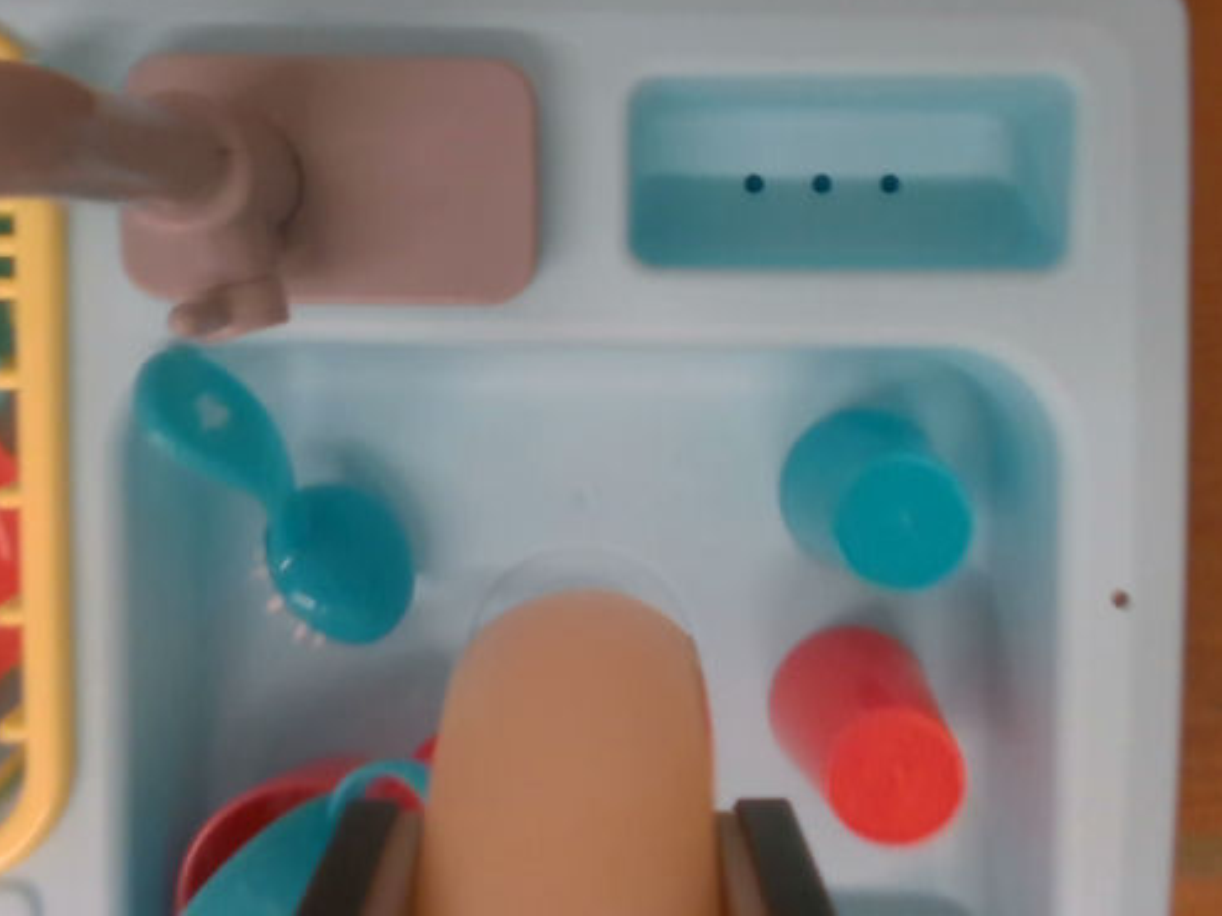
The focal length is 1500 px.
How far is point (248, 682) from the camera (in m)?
0.383
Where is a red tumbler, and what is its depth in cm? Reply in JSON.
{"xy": [855, 717], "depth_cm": 33.1}
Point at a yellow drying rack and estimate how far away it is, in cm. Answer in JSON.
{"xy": [38, 732], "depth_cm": 32.0}
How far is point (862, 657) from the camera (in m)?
0.360
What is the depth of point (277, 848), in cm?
31.5
